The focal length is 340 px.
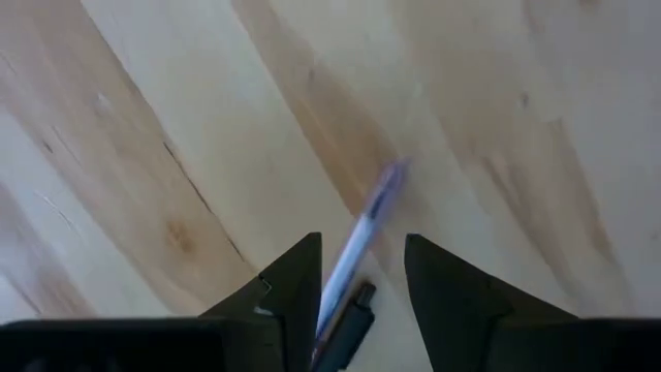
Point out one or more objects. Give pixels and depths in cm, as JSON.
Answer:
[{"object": "bluish pen", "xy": [360, 233], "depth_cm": 13.8}]

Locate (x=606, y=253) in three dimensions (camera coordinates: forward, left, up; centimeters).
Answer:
(14.8, -12.2, -2.9)

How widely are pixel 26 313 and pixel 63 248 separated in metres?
0.034

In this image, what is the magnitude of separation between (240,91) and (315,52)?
31 millimetres

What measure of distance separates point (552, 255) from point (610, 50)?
86mm

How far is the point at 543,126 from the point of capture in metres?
0.134

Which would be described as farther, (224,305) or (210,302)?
(210,302)

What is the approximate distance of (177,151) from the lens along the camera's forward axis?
126mm

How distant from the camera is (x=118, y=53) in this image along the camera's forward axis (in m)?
0.118

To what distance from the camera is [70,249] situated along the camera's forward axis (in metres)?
0.132

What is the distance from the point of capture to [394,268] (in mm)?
142

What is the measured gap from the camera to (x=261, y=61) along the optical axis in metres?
0.121

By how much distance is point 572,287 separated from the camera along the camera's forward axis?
151 mm

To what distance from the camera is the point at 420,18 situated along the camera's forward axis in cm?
12.2

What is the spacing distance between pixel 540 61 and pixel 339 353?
0.476 feet

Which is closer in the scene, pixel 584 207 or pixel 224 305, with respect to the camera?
pixel 224 305

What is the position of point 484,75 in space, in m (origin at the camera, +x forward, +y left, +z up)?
(0.128, -0.058, 0.044)
